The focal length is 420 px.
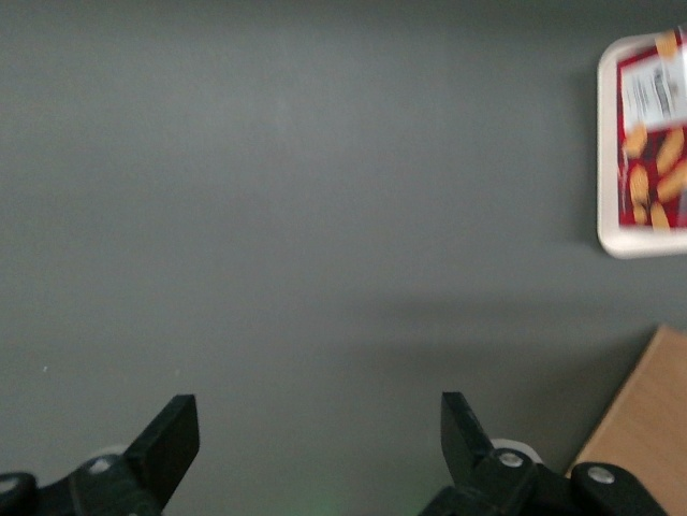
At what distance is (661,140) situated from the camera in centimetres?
51.2

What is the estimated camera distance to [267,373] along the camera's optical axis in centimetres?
60.7

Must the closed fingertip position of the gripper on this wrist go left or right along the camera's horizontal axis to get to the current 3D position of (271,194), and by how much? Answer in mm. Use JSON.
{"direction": "left", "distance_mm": 90}

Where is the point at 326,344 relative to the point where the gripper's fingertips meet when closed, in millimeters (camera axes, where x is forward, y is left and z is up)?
(433, 16, -63)

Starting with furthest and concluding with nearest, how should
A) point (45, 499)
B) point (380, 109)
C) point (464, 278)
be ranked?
point (464, 278), point (380, 109), point (45, 499)

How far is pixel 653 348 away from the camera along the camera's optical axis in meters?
0.564

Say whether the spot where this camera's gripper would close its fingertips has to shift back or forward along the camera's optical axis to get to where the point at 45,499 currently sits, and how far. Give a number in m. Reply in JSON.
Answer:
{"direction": "back", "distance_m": 0.063}

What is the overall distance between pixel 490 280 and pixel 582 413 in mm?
243

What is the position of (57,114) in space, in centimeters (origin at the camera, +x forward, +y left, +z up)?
(55.4, 38.7, 20.0)

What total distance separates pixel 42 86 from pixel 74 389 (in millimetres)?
431

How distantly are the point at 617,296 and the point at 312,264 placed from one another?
42.2 cm

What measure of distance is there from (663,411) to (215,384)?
593 mm

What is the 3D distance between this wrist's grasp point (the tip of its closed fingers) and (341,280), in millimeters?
418

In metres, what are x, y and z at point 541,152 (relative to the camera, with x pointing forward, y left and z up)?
(0.543, -0.256, 0.146)

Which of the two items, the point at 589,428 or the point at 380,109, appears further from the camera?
the point at 589,428

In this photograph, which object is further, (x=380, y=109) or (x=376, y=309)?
(x=376, y=309)

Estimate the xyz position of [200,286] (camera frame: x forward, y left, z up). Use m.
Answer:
(0.589, 0.207, -0.032)

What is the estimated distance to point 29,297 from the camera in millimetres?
600

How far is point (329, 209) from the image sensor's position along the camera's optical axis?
564 mm

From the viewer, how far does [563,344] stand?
22.93 inches

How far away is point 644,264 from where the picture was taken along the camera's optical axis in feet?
1.838

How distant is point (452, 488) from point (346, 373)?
0.529 metres

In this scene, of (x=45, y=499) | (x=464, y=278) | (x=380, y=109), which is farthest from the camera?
(x=464, y=278)

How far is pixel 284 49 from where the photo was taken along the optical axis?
53.1cm

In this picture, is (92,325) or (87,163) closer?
(87,163)

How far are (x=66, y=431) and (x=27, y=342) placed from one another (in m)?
0.149

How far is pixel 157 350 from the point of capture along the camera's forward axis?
60.8cm
